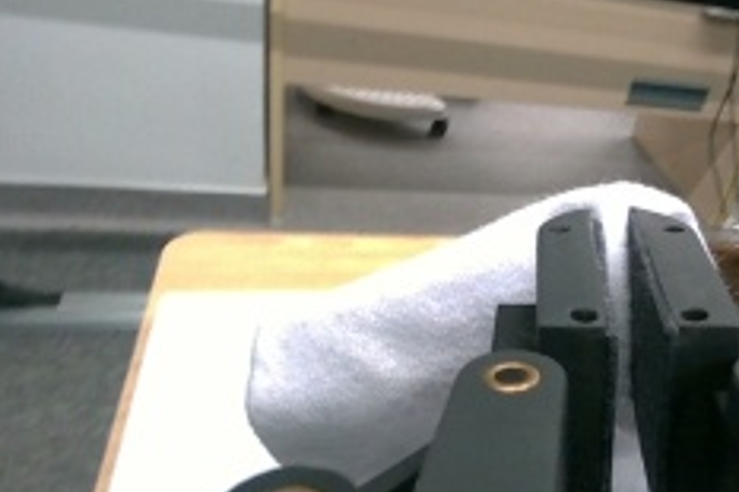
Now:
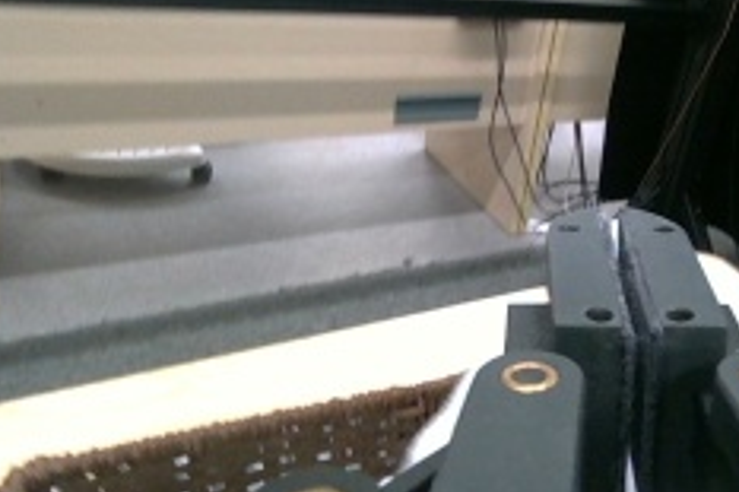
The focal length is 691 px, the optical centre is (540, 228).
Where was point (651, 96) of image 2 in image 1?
out of view
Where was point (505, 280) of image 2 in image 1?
hidden
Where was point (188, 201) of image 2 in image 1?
[427, 149]
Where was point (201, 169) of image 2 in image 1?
[440, 123]
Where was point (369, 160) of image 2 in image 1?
[582, 138]
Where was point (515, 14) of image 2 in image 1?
out of view
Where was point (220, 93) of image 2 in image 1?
[487, 54]
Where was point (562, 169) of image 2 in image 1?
out of view
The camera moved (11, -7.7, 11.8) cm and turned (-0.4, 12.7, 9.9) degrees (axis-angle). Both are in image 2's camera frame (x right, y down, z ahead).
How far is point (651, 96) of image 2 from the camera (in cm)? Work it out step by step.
Match in image 1: out of view, so can't triangulate
Estimated depth ≈ 160.5 cm
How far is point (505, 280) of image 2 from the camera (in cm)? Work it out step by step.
Match in image 1: hidden, so can't triangulate
Estimated depth ≈ 167.8 cm
